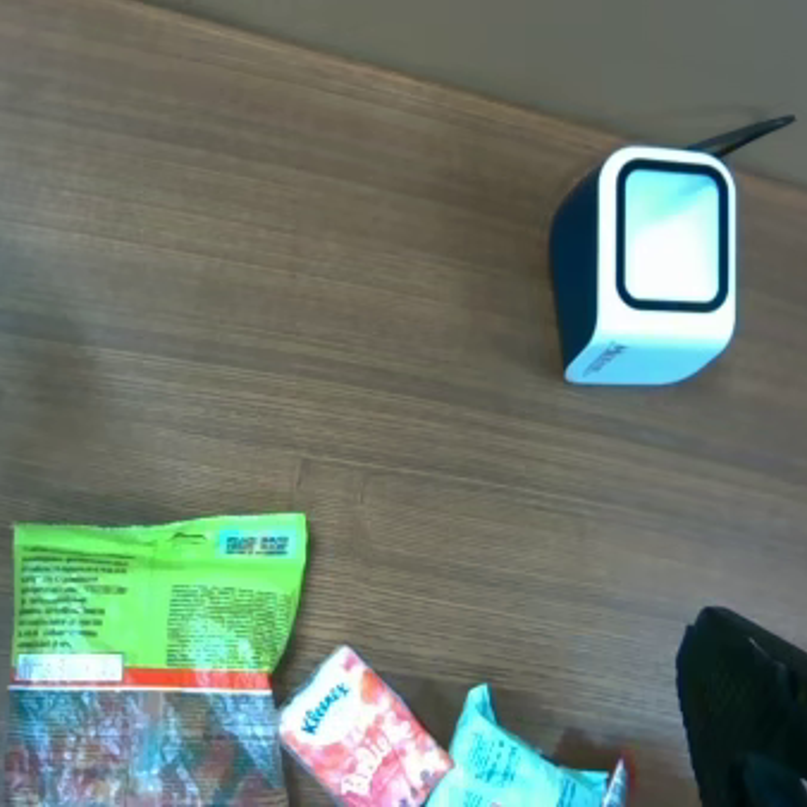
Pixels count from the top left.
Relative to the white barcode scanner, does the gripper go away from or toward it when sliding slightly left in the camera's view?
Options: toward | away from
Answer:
away from
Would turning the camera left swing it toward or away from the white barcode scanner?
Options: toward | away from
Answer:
away from
